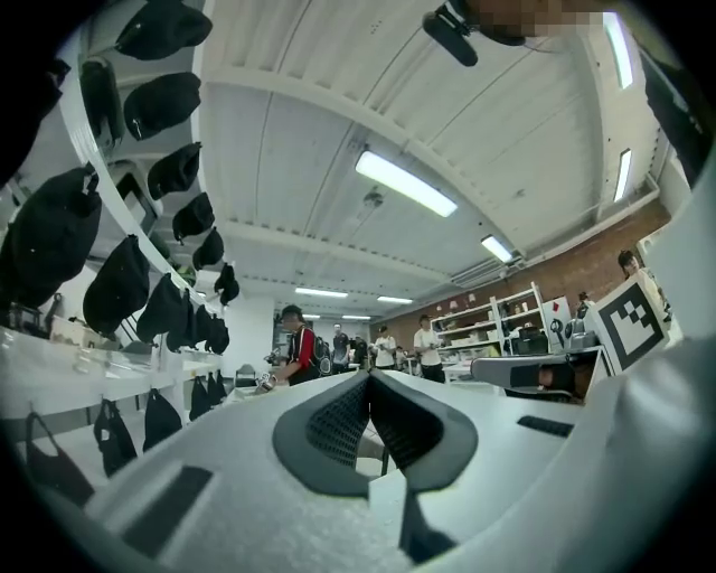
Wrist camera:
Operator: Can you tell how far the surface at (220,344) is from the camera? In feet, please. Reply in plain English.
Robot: In camera coordinates, the surface at (220,344) has a depth of 3.4ft.
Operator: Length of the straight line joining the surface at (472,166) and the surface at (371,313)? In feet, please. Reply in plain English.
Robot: The real-world distance between the surface at (472,166) and the surface at (371,313) is approximately 14.9ft.
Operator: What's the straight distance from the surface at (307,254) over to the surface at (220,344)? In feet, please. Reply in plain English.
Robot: The direct distance between the surface at (307,254) and the surface at (220,344) works out to 7.2ft.
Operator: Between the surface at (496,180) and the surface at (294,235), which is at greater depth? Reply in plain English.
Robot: Of the two, the surface at (496,180) and the surface at (294,235), the farther is the surface at (294,235).
